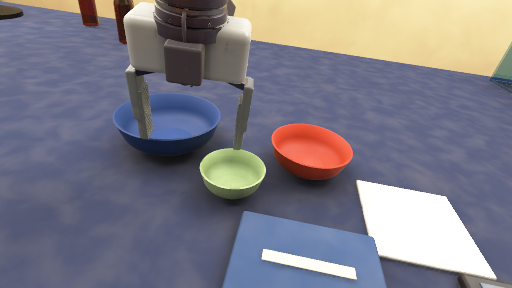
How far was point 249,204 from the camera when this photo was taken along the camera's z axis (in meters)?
0.346

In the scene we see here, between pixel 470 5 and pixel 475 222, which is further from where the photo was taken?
pixel 470 5

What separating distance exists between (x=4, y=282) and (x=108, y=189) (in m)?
0.127

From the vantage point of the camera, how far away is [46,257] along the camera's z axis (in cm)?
25.8

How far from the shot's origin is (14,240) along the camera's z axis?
269 mm

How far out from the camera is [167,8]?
0.723 feet

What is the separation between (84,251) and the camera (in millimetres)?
267

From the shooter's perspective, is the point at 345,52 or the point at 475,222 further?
the point at 345,52

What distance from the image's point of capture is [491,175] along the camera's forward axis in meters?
0.467

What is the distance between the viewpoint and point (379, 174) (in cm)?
43.3

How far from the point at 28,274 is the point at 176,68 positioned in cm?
22.6

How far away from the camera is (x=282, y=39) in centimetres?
253.3

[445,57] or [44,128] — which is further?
[445,57]

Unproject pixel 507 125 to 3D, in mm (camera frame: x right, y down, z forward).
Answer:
(617, -45, 667)

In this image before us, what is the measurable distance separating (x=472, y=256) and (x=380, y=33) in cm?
248.8

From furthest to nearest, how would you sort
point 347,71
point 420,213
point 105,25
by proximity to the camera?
point 105,25, point 347,71, point 420,213

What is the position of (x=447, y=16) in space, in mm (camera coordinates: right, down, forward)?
(1574, -1048, 2235)

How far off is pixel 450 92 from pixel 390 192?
2.146 feet

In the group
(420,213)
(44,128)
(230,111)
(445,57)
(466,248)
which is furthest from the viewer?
(445,57)

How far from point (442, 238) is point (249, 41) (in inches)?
12.53

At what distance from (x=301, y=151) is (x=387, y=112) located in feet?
1.072

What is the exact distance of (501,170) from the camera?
48.5cm

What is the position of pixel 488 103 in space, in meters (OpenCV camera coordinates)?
(0.679, -0.118, 0.794)
